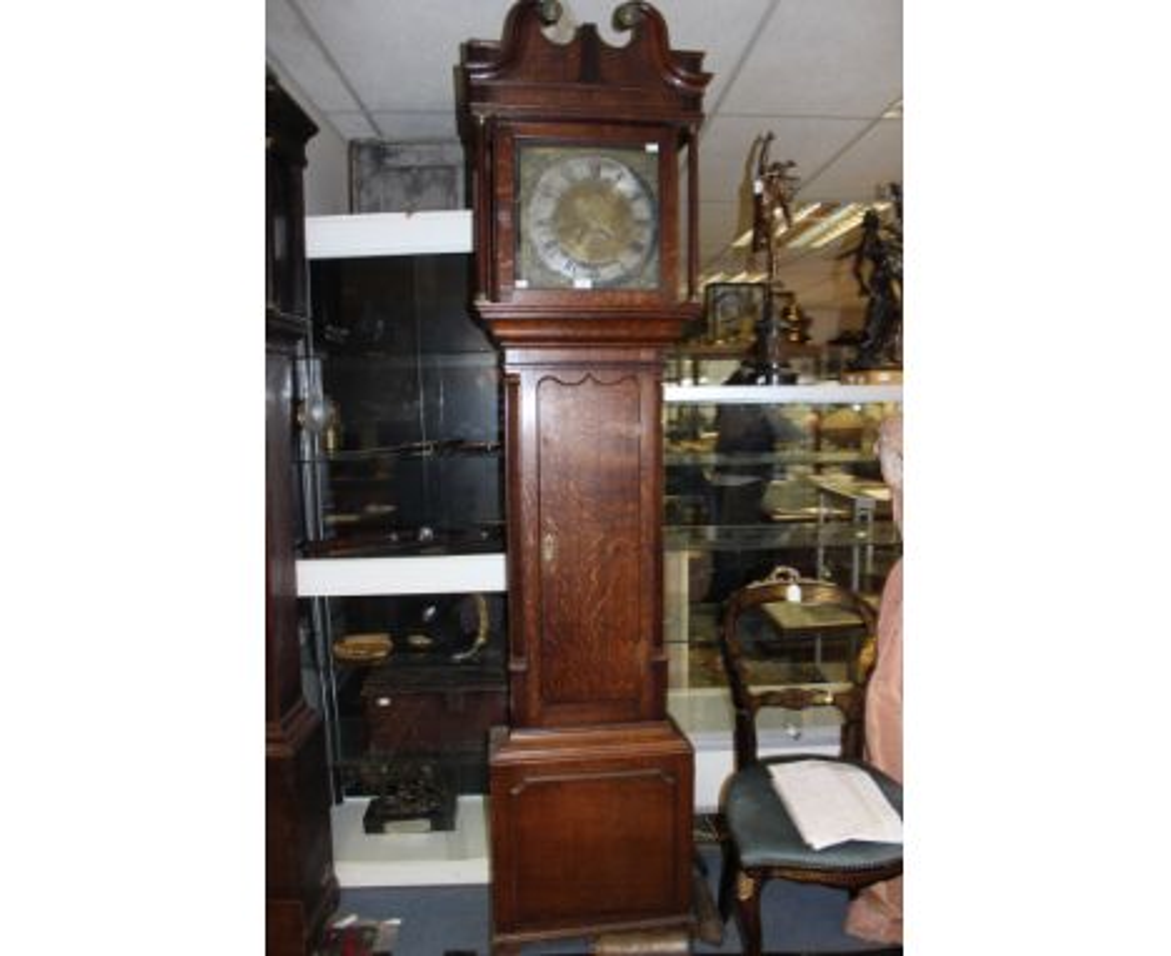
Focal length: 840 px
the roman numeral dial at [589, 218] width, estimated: 34 cm.
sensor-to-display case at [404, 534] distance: 252 cm.
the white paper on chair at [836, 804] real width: 20 cm.
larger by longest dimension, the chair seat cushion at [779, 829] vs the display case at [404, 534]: The display case.
